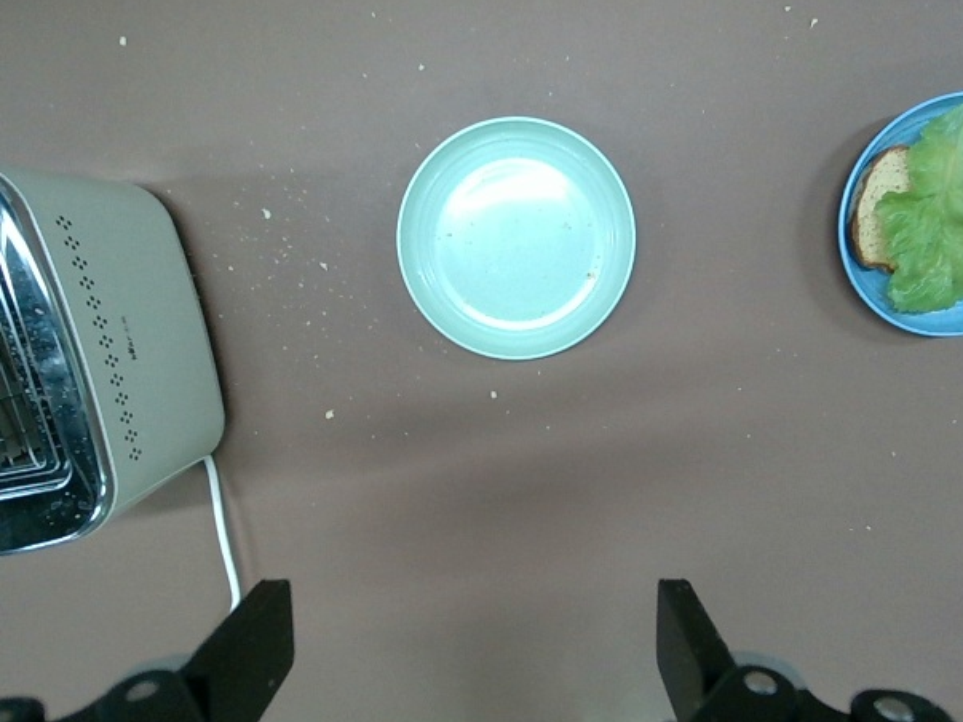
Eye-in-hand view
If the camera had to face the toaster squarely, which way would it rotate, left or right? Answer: Left.
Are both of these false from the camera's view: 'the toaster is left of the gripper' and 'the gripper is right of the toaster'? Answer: No.
